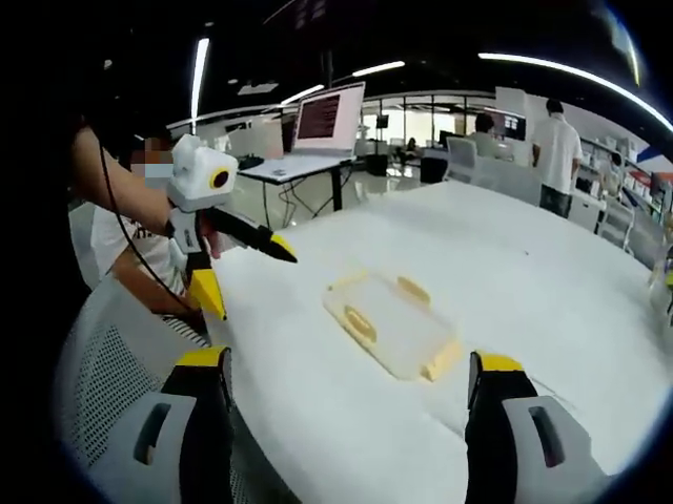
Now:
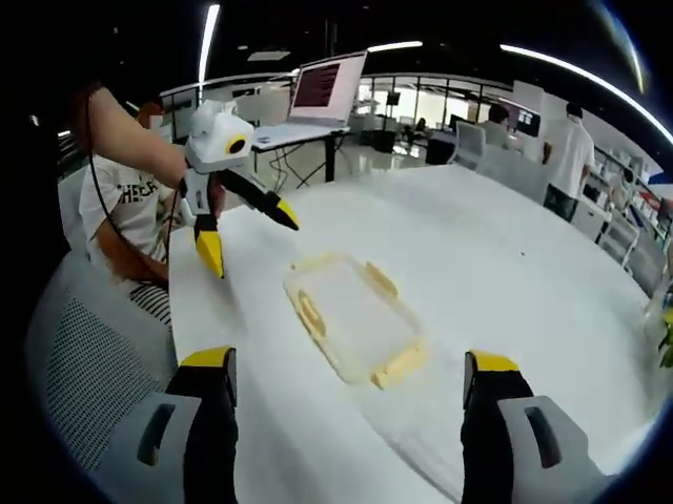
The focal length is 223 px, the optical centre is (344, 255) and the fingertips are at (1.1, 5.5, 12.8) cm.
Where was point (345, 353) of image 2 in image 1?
[394, 355]
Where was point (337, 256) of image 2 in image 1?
[367, 274]
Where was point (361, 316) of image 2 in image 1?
[401, 323]
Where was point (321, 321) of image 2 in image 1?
[372, 329]
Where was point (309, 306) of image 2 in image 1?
[359, 317]
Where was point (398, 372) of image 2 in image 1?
[445, 365]
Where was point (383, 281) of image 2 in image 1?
[415, 291]
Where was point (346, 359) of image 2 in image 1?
[396, 360]
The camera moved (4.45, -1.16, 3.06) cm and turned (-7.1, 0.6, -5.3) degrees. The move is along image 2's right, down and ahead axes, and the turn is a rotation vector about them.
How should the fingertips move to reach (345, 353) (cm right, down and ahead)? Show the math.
In image 1: (394, 355)
Lens distortion: too large to triangulate
Depth ≈ 21.6 cm
Right of the camera ≈ 0.1 cm
Down from the camera ≈ 10.2 cm
From the fingertips = (right, down, depth) − fingertips = (0.1, 10.2, 21.6) − (1.1, 5.5, 12.8) = (-1.0, 4.7, 8.8) cm
Would closing now pinch that exact spot? no
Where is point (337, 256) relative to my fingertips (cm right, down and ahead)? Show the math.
In image 1: (367, 274)
Lens distortion: small
Without the rotation = (367, 274) rotated by (7.1, -0.6, 5.3) degrees = (364, 248)
Disparity in x = 364 − 337 = 27 px
Pixels from centre = 364 − 344 = 20 px
Depth = (focal length × move right − pixels from centre × move ahead) ÷ disparity = (223 × 4.45 − 20 × 3.06) ÷ 27 = (992.35 − 61.2) ÷ 27 = 931.15 ÷ 27 = 34.5 cm
Right of the camera = (x − centre x) × depth ÷ focal length = (337 − 344) × 34.5 ÷ 223 = -1.1 cm
Down from the camera = (y − centre y) × depth ÷ focal length = (256 − 255) × 34.5 ÷ 223 = 0.2 cm
From the fingertips = (right, down, depth) − fingertips = (-1.1, 0.2, 34.5) − (1.1, 5.5, 12.8) = (-2.2, -5.3, 21.7) cm
Would closing now pinch that exact spot? no
